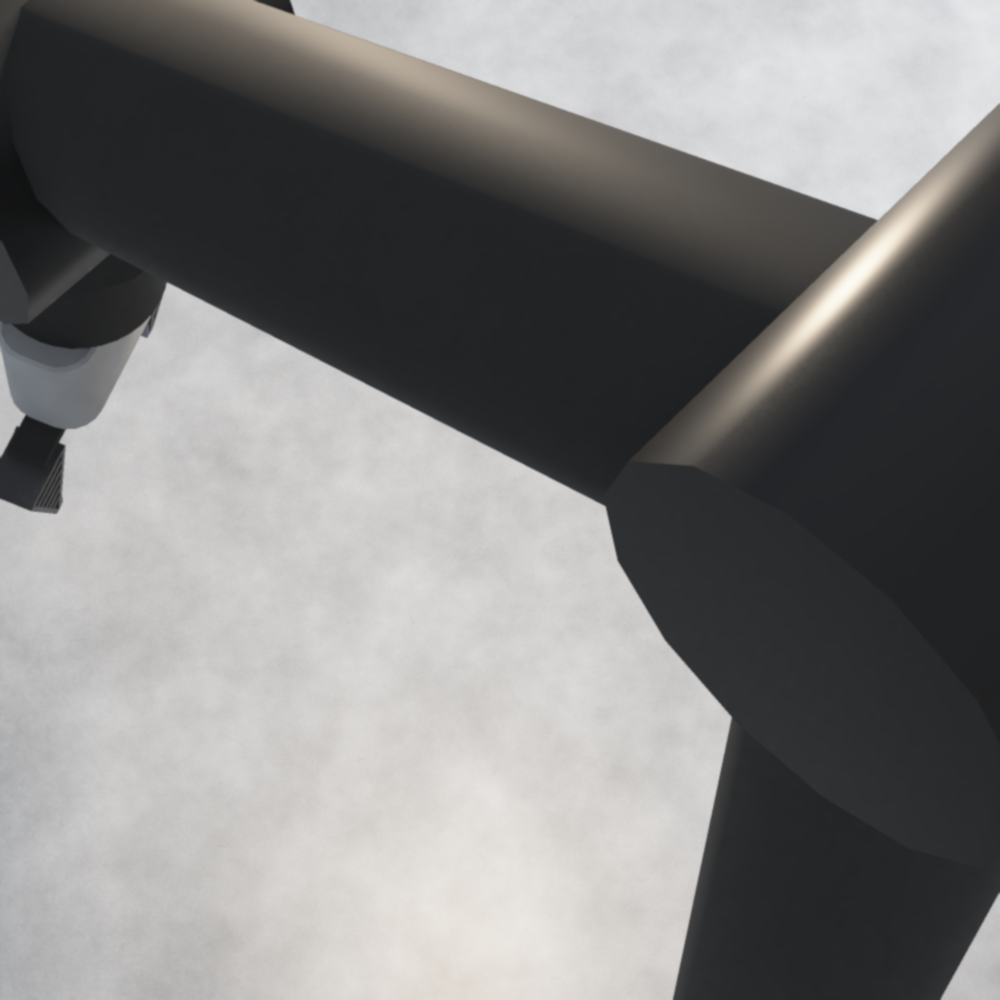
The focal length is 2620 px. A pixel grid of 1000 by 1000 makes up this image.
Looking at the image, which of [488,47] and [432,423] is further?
[488,47]

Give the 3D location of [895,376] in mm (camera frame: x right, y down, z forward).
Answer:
(73, -23, 484)

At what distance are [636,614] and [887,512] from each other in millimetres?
905

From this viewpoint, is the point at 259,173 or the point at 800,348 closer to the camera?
the point at 800,348

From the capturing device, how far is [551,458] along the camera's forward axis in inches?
23.18

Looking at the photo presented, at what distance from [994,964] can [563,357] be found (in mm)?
800

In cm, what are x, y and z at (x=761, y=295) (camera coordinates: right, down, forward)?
(5.3, -4.2, 53.4)

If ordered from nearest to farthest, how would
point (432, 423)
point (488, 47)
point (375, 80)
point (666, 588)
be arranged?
1. point (666, 588)
2. point (375, 80)
3. point (432, 423)
4. point (488, 47)

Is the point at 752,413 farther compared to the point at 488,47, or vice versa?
the point at 488,47

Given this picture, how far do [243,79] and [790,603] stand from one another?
0.250 meters

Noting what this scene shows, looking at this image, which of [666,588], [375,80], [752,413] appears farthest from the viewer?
[375,80]

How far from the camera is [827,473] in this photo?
47.3 centimetres

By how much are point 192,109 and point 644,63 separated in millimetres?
875

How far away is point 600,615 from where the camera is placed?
4.502ft

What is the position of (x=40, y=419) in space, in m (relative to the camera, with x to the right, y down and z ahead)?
(-0.167, -0.029, 0.951)

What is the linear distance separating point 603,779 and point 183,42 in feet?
2.296

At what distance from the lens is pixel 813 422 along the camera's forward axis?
0.483 m

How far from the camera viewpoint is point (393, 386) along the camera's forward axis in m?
0.640

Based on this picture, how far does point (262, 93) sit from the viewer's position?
26.19 inches

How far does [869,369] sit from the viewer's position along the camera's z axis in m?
0.487

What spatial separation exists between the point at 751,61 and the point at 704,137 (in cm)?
6.0

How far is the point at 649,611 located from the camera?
555 millimetres

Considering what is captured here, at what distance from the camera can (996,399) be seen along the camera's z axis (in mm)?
479
